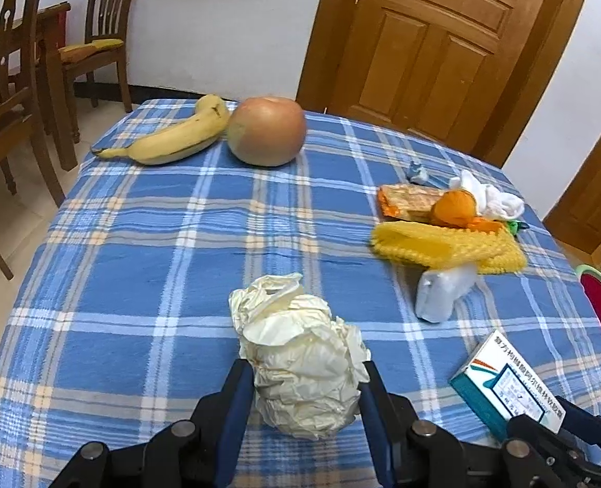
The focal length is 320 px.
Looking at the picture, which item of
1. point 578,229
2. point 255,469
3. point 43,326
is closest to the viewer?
point 255,469

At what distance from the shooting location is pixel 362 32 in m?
1.264

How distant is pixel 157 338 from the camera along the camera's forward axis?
0.504 ft

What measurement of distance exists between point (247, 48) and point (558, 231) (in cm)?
200.3

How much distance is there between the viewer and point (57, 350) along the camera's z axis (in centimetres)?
13.2

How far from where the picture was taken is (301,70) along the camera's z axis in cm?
127.2

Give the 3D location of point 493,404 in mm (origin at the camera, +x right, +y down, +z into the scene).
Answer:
(112, 88, 140)

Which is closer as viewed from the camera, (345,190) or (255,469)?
(255,469)

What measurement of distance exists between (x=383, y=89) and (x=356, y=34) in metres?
0.313

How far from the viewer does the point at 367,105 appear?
149.8cm

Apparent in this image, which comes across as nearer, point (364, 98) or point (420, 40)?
point (420, 40)

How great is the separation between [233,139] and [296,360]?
209 millimetres

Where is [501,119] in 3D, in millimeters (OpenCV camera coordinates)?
(873, -585, 1138)

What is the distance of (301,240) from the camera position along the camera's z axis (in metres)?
0.225

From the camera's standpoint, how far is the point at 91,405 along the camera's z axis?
11.8 centimetres

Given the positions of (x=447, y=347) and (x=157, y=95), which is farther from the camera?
(x=157, y=95)

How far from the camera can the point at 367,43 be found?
4.242 ft

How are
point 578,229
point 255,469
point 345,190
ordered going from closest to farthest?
point 255,469 < point 345,190 < point 578,229

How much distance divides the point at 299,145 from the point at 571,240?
215.4cm

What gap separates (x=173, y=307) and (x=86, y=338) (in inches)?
2.19

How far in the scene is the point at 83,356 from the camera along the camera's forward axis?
0.134m

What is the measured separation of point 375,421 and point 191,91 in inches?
69.43

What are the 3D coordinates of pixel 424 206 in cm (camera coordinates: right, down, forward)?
(10.8, -3.5, 26.4)
